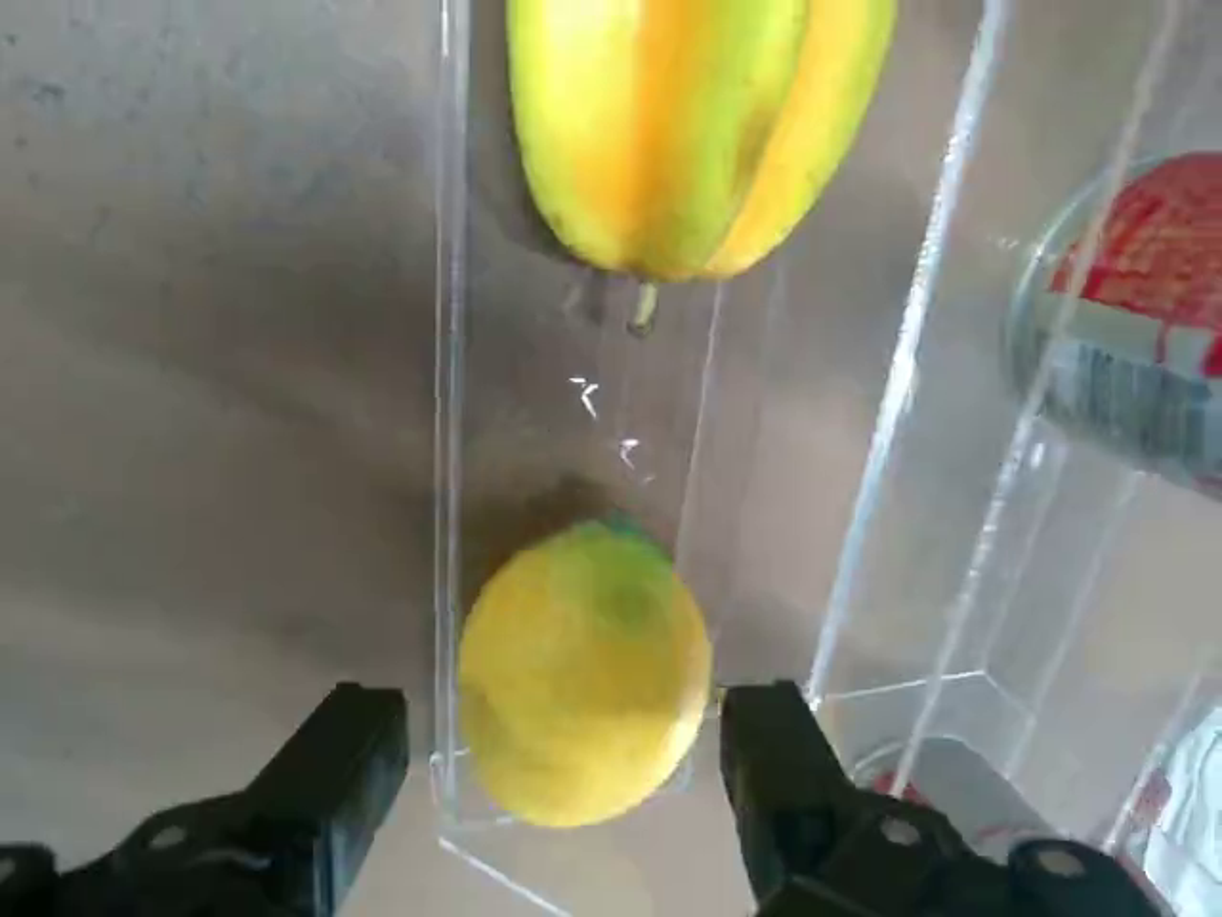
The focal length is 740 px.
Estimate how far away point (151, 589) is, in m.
0.183
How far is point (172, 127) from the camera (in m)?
0.146
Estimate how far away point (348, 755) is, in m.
0.107
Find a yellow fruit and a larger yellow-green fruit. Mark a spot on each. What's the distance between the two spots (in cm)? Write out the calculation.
Yellow fruit: pixel (583, 673), depth ≈ 15.8 cm
Larger yellow-green fruit: pixel (697, 115), depth ≈ 11.8 cm
Difference in the image plane ≈ 10.3 cm
Depth difference = 15.8 − 11.8 = 4.0 cm
Total distance = √(difference in the image plane² + depth difference²) = √(10.3² + 4.0²) = 11.0 cm
